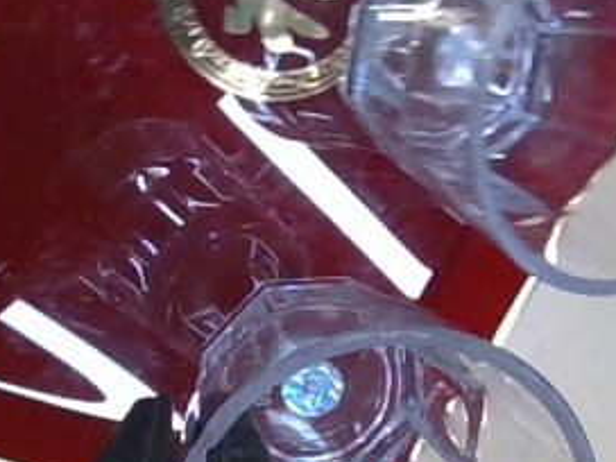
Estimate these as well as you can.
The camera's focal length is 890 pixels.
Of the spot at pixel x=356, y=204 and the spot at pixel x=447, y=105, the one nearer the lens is the spot at pixel x=447, y=105.
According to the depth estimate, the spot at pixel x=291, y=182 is 206 millimeters from the camera.
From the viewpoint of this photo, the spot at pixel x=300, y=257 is 212 millimeters away.
